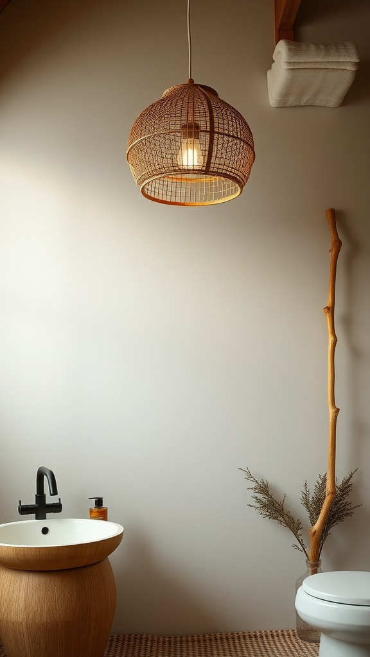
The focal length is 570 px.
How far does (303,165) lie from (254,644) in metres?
2.01

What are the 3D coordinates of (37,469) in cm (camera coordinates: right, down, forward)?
(-59, 57, 230)

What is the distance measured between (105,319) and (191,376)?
0.44 metres

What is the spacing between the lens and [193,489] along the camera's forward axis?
2.40 meters

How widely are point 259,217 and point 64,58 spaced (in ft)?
3.66

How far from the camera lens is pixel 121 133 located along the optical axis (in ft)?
8.30

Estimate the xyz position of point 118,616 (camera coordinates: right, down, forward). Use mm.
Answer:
(-269, 1168, 2330)

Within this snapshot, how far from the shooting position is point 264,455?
243 centimetres

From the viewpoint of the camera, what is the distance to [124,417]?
2.41 metres

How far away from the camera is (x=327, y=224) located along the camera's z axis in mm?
2539

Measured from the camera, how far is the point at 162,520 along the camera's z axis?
2.38 metres

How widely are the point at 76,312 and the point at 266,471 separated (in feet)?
3.44

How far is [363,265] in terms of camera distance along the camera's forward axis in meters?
2.53

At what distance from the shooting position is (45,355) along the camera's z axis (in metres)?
2.42

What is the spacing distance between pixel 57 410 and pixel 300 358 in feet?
3.47

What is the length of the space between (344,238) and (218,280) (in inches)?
23.5

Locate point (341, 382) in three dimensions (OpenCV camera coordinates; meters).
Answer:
(0.67, 0.23, 2.47)

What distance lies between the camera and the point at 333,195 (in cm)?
256

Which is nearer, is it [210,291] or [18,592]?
[18,592]

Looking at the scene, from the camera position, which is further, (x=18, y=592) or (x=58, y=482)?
(x=58, y=482)

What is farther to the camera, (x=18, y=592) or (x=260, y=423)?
(x=260, y=423)
